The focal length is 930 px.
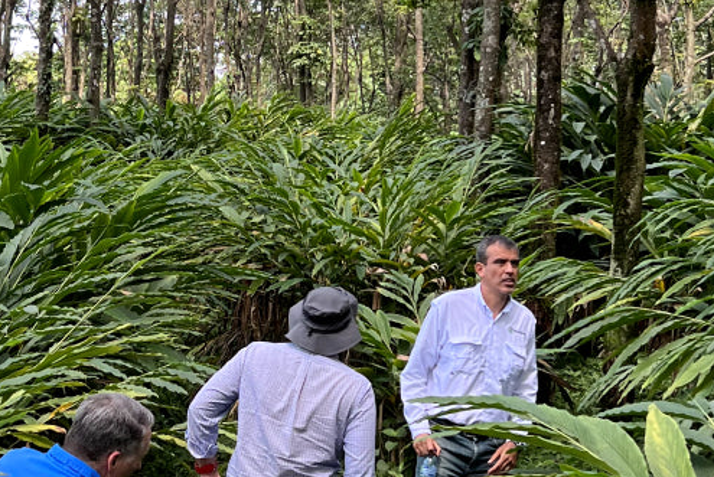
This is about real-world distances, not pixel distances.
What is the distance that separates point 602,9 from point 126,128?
71.0 feet

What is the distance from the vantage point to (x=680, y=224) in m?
5.57

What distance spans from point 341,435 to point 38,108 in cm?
817

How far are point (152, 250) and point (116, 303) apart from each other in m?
0.59

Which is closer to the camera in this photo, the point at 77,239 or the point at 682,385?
the point at 682,385

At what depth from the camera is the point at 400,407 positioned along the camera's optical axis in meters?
5.52

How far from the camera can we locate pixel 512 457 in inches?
144

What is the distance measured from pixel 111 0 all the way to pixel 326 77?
41.8 ft

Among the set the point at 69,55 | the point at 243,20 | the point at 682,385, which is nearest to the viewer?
the point at 682,385

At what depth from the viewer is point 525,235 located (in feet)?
20.7

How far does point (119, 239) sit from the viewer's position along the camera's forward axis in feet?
16.1

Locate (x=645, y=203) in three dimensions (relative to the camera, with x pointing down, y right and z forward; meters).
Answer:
(-0.22, 1.72, 5.90)

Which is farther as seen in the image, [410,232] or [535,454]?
[410,232]

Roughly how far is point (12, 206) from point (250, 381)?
90.2 inches

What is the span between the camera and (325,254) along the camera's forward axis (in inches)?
232

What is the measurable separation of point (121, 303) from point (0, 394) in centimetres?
142

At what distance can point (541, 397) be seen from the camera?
5.59 meters

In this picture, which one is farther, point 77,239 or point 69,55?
point 69,55

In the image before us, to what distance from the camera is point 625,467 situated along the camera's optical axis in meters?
1.77

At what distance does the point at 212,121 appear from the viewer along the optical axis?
11.6 m

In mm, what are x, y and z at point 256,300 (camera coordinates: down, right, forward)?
(391, -657, 5927)

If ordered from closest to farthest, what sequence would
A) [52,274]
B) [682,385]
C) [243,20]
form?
[682,385], [52,274], [243,20]

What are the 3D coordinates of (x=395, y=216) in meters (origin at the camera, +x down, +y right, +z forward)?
(-0.15, 0.24, 6.15)
